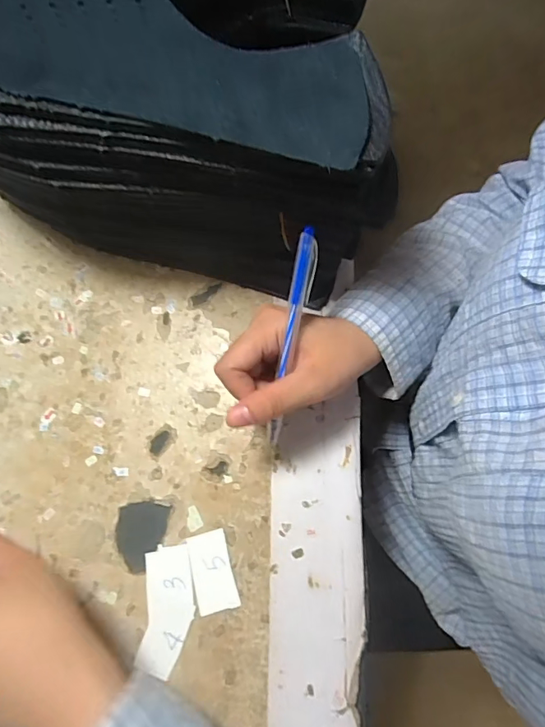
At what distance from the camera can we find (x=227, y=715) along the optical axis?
30.0 centimetres

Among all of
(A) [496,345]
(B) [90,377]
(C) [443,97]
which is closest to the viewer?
(A) [496,345]

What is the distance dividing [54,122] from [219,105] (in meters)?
0.083

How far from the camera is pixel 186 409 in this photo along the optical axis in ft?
1.133

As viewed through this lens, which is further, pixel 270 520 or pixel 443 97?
pixel 443 97

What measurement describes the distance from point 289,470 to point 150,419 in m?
0.105

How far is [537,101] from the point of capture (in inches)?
62.48

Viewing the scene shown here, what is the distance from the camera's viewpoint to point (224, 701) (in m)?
0.302

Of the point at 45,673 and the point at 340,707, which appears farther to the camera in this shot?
the point at 340,707

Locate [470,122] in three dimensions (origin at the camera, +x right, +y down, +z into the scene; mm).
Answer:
(676, -819, 1505)

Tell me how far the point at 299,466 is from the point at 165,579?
0.110 m

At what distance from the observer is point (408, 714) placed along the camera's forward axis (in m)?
1.092

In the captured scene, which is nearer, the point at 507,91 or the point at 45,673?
the point at 45,673

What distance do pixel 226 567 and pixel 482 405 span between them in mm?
190

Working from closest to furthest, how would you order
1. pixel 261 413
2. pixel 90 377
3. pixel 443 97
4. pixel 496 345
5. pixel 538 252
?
pixel 538 252 < pixel 496 345 < pixel 261 413 < pixel 90 377 < pixel 443 97

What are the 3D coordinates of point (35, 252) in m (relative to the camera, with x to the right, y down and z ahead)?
(-0.190, -0.091, 0.383)

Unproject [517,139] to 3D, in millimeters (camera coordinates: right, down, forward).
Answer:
(853, -779, 1534)

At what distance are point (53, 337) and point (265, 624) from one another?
0.816 feet

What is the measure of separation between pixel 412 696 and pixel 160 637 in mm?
1057

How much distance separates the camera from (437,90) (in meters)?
1.477

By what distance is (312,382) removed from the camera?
0.278 m

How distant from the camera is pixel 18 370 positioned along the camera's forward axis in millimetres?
360

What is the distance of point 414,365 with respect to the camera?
0.334 metres
